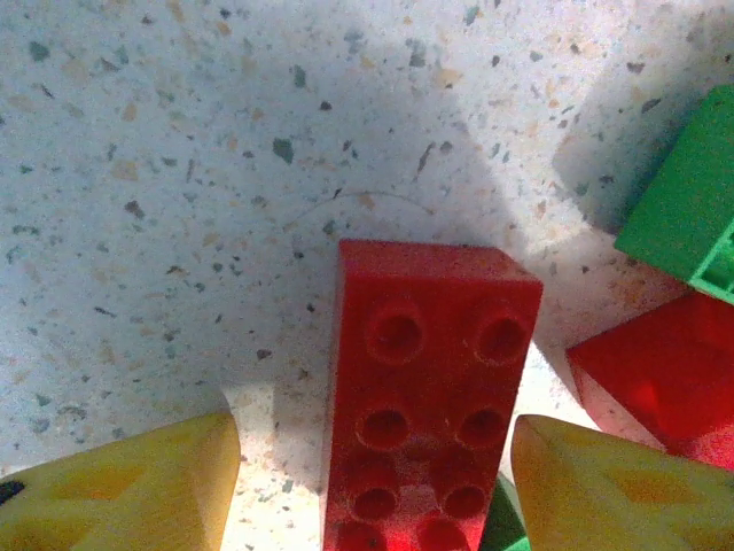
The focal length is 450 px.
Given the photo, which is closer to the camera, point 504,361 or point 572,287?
point 504,361

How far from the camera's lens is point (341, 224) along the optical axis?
0.082m

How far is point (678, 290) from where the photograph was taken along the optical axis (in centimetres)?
9.5

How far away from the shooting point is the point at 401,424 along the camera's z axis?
0.074 meters

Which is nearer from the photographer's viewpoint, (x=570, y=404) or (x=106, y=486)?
(x=106, y=486)

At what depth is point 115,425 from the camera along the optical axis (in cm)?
9.1

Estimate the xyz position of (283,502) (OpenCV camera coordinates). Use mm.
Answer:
(-19, 53, 103)

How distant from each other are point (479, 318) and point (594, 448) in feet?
0.099

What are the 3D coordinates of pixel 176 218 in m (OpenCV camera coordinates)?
(-0.033, -0.010, 0.078)

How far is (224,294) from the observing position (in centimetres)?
8.4

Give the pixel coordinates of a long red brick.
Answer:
(430, 344)

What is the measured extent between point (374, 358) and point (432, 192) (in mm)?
32

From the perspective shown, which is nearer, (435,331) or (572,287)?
(435,331)

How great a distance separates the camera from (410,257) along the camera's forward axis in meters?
0.076

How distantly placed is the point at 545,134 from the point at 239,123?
0.176 feet

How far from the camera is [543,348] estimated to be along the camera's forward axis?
96mm

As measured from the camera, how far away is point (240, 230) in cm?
8.0

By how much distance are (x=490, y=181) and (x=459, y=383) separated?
0.121 ft
